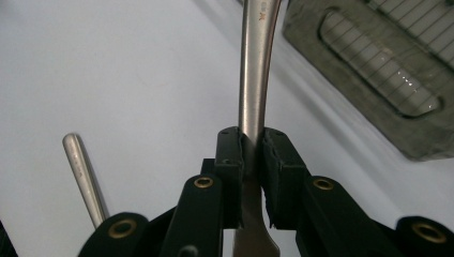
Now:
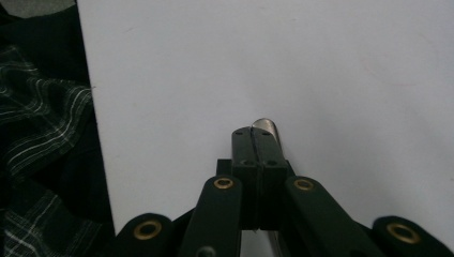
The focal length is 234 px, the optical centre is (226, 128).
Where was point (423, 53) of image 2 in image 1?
[170, 63]
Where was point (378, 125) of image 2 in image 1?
[145, 117]
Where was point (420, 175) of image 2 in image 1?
[165, 140]
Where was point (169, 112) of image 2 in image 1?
[21, 142]
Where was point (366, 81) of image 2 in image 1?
[138, 90]
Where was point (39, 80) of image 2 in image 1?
out of view
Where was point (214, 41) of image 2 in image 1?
[43, 83]
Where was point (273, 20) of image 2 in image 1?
[80, 59]
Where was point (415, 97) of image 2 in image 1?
[165, 94]
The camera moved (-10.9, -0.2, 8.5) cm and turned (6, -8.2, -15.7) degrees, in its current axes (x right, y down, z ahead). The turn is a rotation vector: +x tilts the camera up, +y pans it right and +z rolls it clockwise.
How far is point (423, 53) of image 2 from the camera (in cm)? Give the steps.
Same point in image 1: (170, 63)
Lens distortion: small
Without the rotation = (170, 63) rotated by (-6, 8.2, 15.7) degrees = (220, 82)
Shift in x = 220 - 423 = -203 px
Pixels from centre = 220 - 226 = -6 px
Depth = (focal length * move right - pixels from centre * move ahead) / shift = (234 * (-10.9) - (-6) * 8.5) / (-203) = (-2550.6 - (-51)) / (-203) = -2499.6 / (-203) = 12.3 cm
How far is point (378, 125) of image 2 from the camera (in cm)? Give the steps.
Same point in image 1: (145, 117)
Lens distortion: small
Without the rotation = (145, 117) rotated by (-6, 8.2, 15.7) degrees = (183, 125)
Shift in x = 183 - 378 = -195 px
Pixels from centre = 183 - 226 = -43 px
Depth = (focal length * move right - pixels from centre * move ahead) / shift = (234 * (-10.9) - (-43) * 8.5) / (-195) = (-2550.6 - (-365.5)) / (-195) = -2185.1 / (-195) = 11.2 cm
